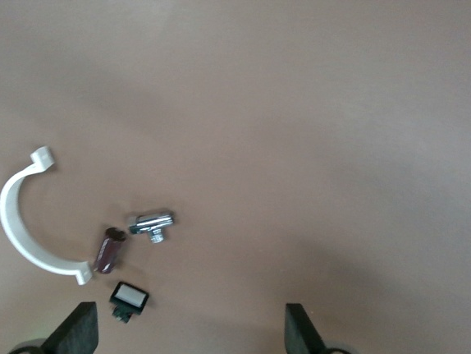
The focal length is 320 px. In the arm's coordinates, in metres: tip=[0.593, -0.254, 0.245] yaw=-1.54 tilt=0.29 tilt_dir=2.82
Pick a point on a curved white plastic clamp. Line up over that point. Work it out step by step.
Curved white plastic clamp: at (21, 240)
Going straight down, the gripper lands at: (222, 179)
Error right in the picture: about -0.288 m
Error up in the picture: about -0.090 m
Picture right, in the arm's axes = (cos(yaw), sin(yaw)) = (cos(-1.54), sin(-1.54)) = (0.031, -1.000)
Picture up, in the arm's axes = (-sin(yaw), cos(yaw)) = (1.000, 0.031)
Move = error right * picture right + error up * picture up = -0.288 * (0.031, -1.000) + (-0.090) * (1.000, 0.031) = (-0.099, 0.285) m
Goal = tip + move = (0.593, -0.254) + (-0.099, 0.285) = (0.494, 0.031) m
Length of the move = sqrt((-0.099)^2 + 0.285^2) = 0.302 m
Already lined up (within 0.02 m)? 0.302 >= 0.02, so no
